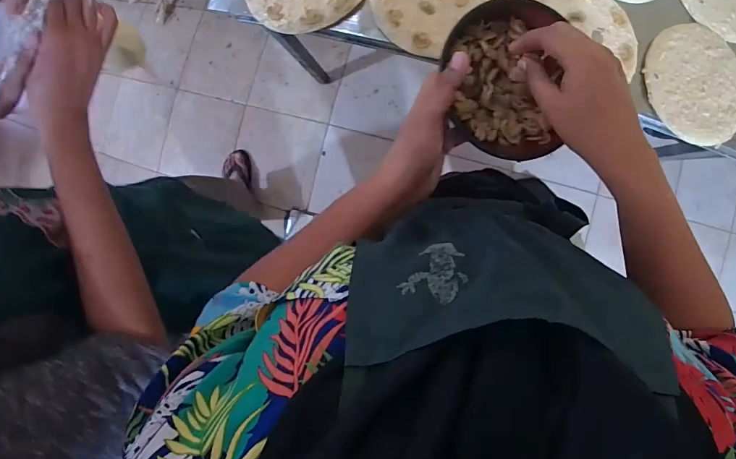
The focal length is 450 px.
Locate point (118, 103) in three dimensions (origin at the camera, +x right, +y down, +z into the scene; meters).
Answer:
(-0.984, -0.438, 1.460)

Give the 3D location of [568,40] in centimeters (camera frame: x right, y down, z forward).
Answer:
(14.0, -13.7, 27.7)

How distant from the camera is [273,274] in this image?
0.37m

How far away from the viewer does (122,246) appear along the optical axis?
0.37 meters

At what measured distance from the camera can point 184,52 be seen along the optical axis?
141.9cm

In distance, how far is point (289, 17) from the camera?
577 millimetres

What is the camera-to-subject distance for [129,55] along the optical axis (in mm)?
395

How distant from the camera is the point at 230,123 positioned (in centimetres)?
140.3

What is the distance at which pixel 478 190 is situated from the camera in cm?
49.2

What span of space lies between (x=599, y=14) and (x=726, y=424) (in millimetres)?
579

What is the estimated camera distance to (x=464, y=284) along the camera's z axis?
242 millimetres

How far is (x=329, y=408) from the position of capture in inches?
7.39

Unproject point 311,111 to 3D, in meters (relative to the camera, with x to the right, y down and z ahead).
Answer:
(-0.187, -0.362, 1.362)
